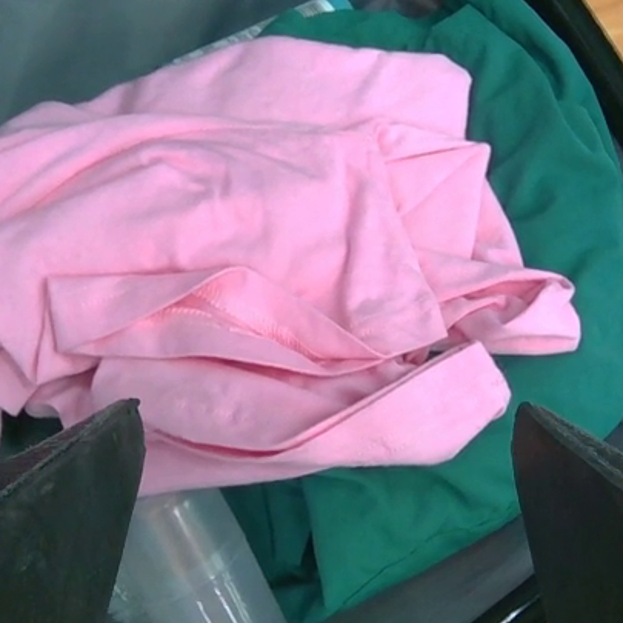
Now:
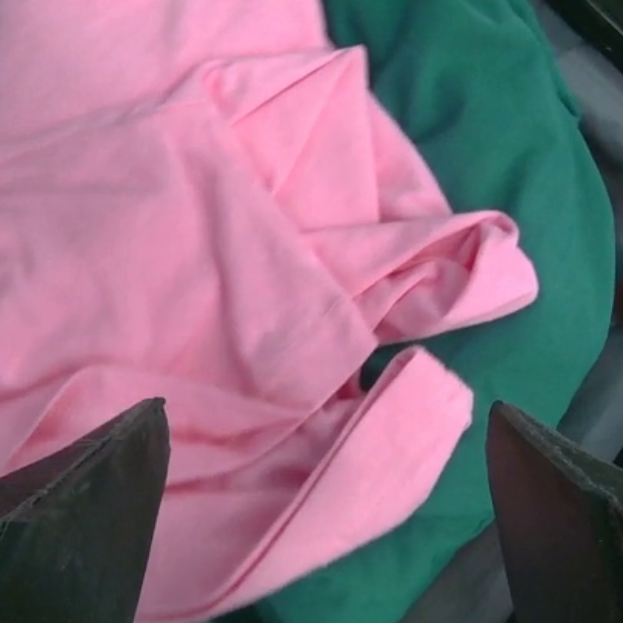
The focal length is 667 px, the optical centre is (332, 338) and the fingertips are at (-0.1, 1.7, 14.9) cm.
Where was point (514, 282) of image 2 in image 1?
[562, 323]
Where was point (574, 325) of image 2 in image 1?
[600, 385]
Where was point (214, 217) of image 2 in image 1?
[355, 212]
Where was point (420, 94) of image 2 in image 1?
[523, 188]
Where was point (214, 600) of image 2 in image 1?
[276, 450]
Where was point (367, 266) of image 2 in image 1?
[453, 282]
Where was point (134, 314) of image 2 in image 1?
[281, 250]
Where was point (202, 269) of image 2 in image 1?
[336, 242]
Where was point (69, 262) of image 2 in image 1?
[253, 198]
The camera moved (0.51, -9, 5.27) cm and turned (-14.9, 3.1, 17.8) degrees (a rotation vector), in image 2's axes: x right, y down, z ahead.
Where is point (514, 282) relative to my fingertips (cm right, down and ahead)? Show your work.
In image 1: (562, 323)
Lens distortion: small
With the camera's turn undone = (562, 323) rotated by (14.9, -3.1, -17.8) degrees = (490, 81)
Disparity in y = 81 - 282 = -201 px
Pixels from centre = 81 - 338 = -257 px
Depth = (focal length * move down - pixels from centre * move ahead) / disparity = (667 * (-9) - (-257) * 5.27) / (-201) = (-6003 - (-1354.39)) / (-201) = -4648.61 / (-201) = 23.1 cm
Right of the camera = (x - centre x) * depth / focal length = (514 - 332) * 23.1 / 667 = 6.3 cm
Down from the camera = (y - centre y) * depth / focal length = (282 - 338) * 23.1 / 667 = -1.9 cm
Offset = (right, down, depth) - fingertips = (6.3, -1.9, 23.1) - (-0.1, 1.7, 14.9) = (6.4, -3.6, 8.2) cm
Is that point where the fingertips would close? no
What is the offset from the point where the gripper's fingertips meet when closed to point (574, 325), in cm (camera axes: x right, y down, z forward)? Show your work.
In image 1: (600, 385)
Lens distortion: small
With the camera's turn undone = (600, 385) rotated by (14.9, -3.1, -17.8) degrees = (541, 133)
Disparity in y = 133 - 325 = -192 px
Pixels from centre = 133 - 338 = -205 px
Depth = (focal length * move down - pixels from centre * move ahead) / disparity = (667 * (-9) - (-205) * 5.27) / (-192) = (-6003 - (-1080.35)) / (-192) = -4922.65 / (-192) = 25.6 cm
Right of the camera = (x - centre x) * depth / focal length = (574 - 332) * 25.6 / 667 = 9.3 cm
Down from the camera = (y - centre y) * depth / focal length = (325 - 338) * 25.6 / 667 = -0.5 cm
Offset = (right, down, depth) - fingertips = (9.3, -0.5, 25.6) - (-0.1, 1.7, 14.9) = (9.4, -2.2, 10.7) cm
Is that point where the fingertips would close? no
